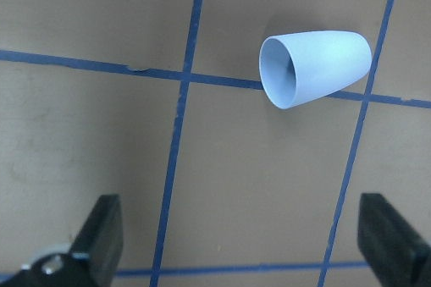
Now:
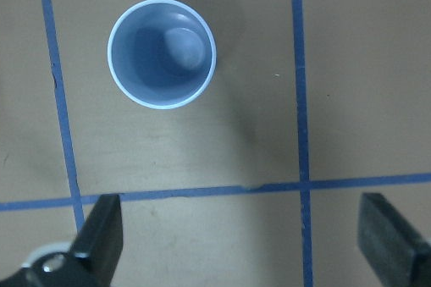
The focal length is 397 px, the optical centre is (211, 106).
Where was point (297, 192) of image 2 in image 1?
[178, 82]
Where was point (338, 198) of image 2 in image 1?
[213, 94]
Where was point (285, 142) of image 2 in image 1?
[177, 32]
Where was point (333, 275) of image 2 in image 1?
[195, 165]
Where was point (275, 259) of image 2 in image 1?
[146, 144]
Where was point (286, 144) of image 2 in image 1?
[178, 34]
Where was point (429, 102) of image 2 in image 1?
[299, 24]
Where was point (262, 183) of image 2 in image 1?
[148, 67]
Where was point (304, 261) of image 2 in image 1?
[172, 149]
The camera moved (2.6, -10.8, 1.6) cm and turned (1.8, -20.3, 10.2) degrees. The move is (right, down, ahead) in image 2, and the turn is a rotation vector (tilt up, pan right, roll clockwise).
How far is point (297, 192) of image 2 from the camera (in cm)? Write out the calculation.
Same point in image 1: (178, 82)
Lens distortion: small
Without the rotation = (178, 82) rotated by (-1.8, 20.3, -10.2) degrees = (318, 88)
Disparity in y = 88 - 192 = -104 px
Pixels from centre = 88 - 106 = -18 px
Depth = (focal length * move down - pixels from centre * move ahead) / disparity = (397 * (-10.8) - (-18) * 1.6) / (-104) = (-4287.6 - (-28.8)) / (-104) = -4258.8 / (-104) = 41.0 cm
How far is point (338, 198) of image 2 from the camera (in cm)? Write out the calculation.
Same point in image 1: (213, 94)
Lens distortion: small
Without the rotation = (213, 94) rotated by (-1.8, 20.3, -10.2) degrees = (358, 93)
Disparity in y = 93 - 198 = -105 px
Pixels from centre = 93 - 106 = -13 px
Depth = (focal length * move down - pixels from centre * move ahead) / disparity = (397 * (-10.8) - (-13) * 1.6) / (-105) = (-4287.6 - (-20.8)) / (-105) = -4266.8 / (-105) = 40.6 cm
